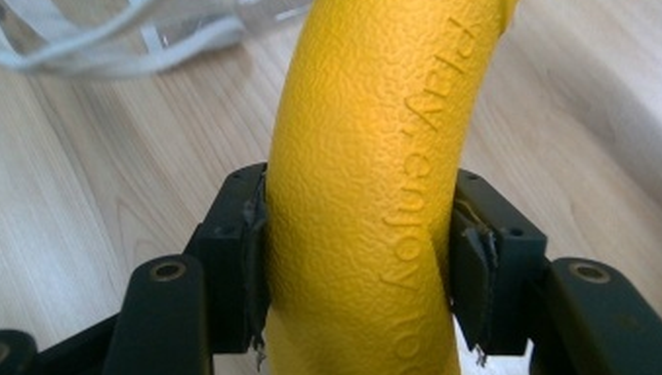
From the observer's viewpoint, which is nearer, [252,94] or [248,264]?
[248,264]

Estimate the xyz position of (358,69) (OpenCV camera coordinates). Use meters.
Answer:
(0.005, -0.020, 0.073)

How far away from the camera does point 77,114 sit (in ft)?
0.896

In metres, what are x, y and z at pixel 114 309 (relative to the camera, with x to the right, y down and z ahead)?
(-0.128, 0.072, 0.247)

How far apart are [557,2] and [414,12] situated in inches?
11.26

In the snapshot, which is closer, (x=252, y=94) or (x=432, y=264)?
(x=432, y=264)

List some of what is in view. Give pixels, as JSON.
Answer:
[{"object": "yellow ring", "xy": [381, 184]}]

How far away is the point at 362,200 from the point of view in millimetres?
74

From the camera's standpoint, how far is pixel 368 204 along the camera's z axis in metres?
0.074

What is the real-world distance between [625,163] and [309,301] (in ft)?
0.879

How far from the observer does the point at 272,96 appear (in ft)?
0.907

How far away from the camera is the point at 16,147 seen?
0.880 ft

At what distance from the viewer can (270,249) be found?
0.277 feet

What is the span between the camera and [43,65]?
0.921ft

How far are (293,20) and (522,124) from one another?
0.545 ft

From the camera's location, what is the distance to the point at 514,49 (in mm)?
286

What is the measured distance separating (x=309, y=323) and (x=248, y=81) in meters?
0.226
